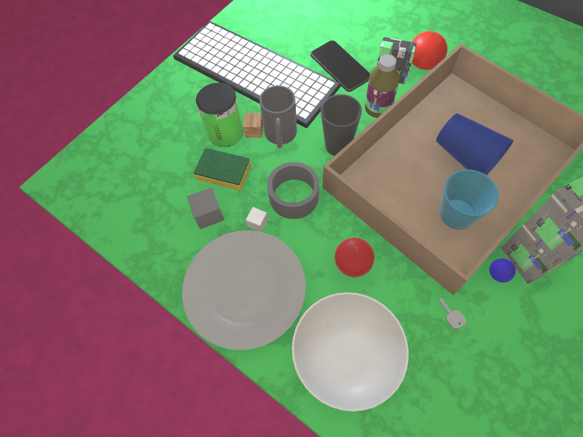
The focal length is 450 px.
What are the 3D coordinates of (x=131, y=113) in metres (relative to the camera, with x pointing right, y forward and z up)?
(-0.338, 0.957, 0.223)

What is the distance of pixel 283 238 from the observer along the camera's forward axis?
2.673 feet

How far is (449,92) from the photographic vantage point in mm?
942

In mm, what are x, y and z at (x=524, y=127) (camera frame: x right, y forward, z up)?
(461, 895, 179)

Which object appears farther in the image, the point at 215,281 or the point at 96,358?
the point at 96,358

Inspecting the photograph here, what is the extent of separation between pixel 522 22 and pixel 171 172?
2.791ft

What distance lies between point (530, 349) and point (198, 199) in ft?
1.97

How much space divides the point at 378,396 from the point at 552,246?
0.34 meters

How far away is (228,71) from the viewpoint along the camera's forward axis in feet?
3.21

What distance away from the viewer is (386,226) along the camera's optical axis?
766mm

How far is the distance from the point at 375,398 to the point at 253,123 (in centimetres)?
54.1

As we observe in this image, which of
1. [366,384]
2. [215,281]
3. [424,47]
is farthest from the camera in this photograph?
[424,47]

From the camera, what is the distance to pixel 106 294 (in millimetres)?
1759

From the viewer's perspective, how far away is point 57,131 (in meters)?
2.12

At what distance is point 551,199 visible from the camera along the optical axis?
62.2cm

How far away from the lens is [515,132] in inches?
35.08

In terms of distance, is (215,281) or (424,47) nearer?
(215,281)

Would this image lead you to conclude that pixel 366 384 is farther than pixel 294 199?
No

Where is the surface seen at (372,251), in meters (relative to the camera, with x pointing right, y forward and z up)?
(0.132, 0.744, -0.054)

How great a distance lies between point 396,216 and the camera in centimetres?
82.1

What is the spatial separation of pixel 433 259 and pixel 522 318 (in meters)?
0.18

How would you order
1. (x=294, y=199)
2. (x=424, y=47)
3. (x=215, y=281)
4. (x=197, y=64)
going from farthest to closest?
(x=197, y=64)
(x=424, y=47)
(x=294, y=199)
(x=215, y=281)

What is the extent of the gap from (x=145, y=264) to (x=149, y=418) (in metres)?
0.99
